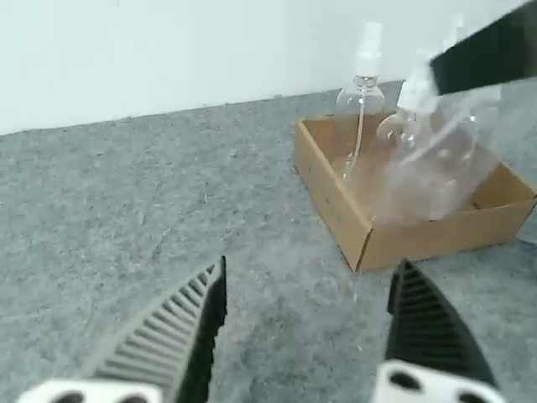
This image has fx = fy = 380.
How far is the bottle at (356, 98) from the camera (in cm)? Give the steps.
True size ≈ 3.8 cm
Edge pixels: (339, 92), (383, 108)
Size in pixels = √((383 - 339)² + (108 - 92)²) = 47 px
Distance from the camera = focal length × true size / size in pixels = 380 × 3.8 / 47 = 30.7 cm
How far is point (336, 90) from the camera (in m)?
0.47
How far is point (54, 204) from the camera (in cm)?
31.1
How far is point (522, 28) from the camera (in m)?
0.09
